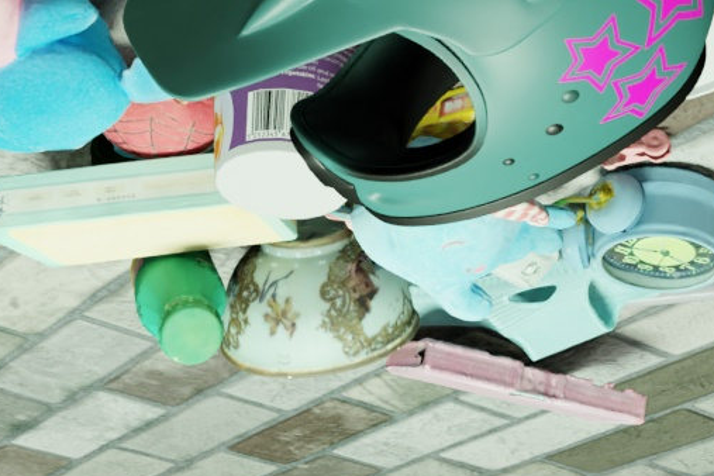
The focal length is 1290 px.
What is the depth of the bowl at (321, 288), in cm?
102.8
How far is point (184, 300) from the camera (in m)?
0.954
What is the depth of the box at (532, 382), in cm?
121.2
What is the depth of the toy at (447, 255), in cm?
92.6
